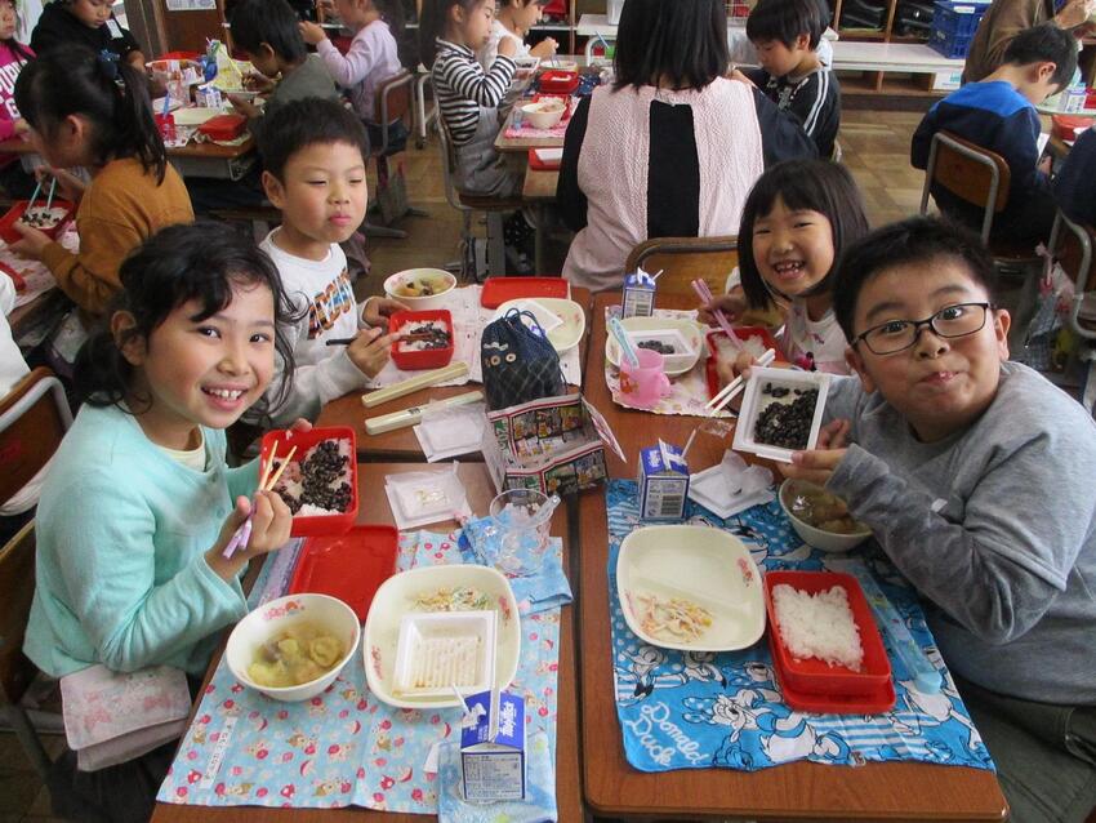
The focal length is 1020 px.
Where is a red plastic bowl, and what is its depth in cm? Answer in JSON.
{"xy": [820, 668], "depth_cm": 95.4}
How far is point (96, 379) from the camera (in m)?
1.056
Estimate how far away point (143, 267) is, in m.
1.045
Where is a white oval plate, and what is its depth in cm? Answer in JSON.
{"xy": [404, 604], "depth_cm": 103.0}
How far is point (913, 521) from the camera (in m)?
0.979
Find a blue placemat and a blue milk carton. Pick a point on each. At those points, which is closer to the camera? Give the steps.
Blue placemat: at (343, 725), depth ≈ 91.4 cm
Blue milk carton: at (494, 748), depth ≈ 82.2 cm
Depths: 82.2 < 91.4
Closer: blue milk carton
